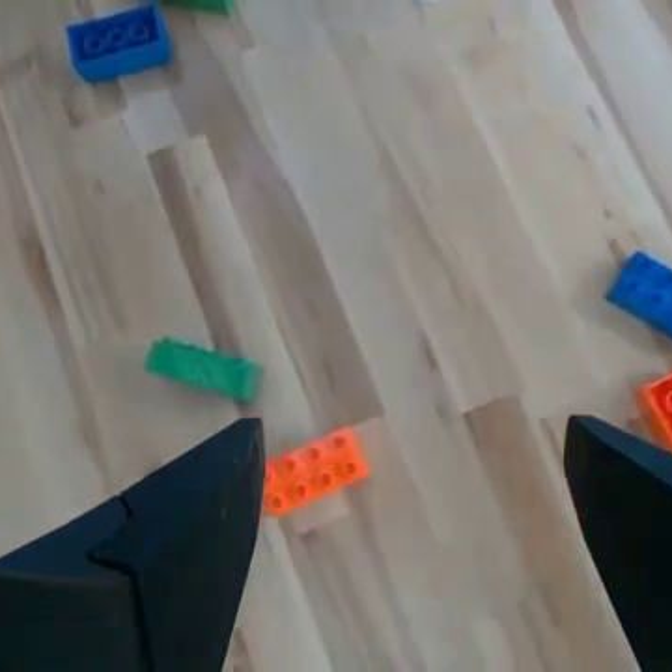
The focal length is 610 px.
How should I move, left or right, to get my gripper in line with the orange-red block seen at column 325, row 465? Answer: left
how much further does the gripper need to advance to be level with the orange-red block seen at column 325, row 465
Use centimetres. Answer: 22.1
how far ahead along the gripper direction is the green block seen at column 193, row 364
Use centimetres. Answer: 24.8
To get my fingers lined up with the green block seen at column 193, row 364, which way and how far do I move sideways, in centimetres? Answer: 11.7 left
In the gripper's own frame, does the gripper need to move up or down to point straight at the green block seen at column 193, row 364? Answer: down
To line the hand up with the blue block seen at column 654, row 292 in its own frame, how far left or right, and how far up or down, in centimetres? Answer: 17.2 right and 5.1 down
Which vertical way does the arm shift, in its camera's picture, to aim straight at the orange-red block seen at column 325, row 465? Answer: down
